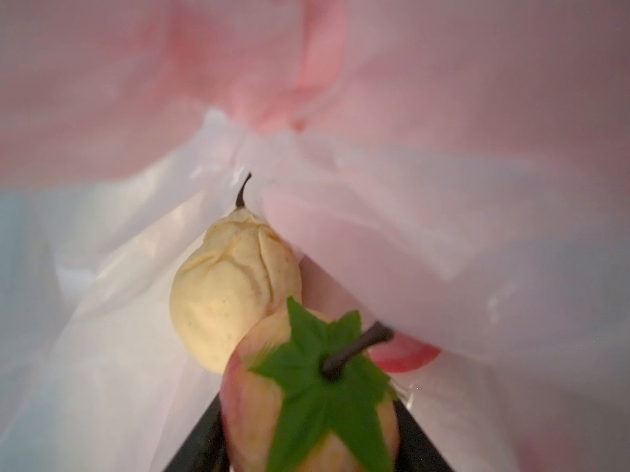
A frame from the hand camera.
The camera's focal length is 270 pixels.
<question>How far away from the viewer does the spot at pixel x=182, y=320 sit?
(1) 12 centimeters
(2) 6 centimeters
(3) 22 centimeters</question>
<answer>(1)</answer>
<question>How far away from the viewer does the spot at pixel x=289, y=259 sit?
(1) 14 centimeters
(2) 6 centimeters
(3) 29 centimeters
(4) 3 centimeters</question>
<answer>(1)</answer>
<question>How far away from the viewer does the spot at pixel x=191, y=345 sit?
(1) 12 centimeters
(2) 20 centimeters</question>
<answer>(1)</answer>
<question>How far away from the viewer does the spot at pixel x=598, y=441 sit?
(1) 15 centimeters
(2) 9 centimeters</question>
<answer>(2)</answer>
<question>How far away from the viewer does the spot at pixel x=230, y=227 sit?
(1) 13 centimeters
(2) 28 centimeters
(3) 6 centimeters</question>
<answer>(1)</answer>
<question>How far away from the viewer does the spot at pixel x=612, y=434 sit?
(1) 6 centimeters
(2) 9 centimeters</question>
<answer>(2)</answer>
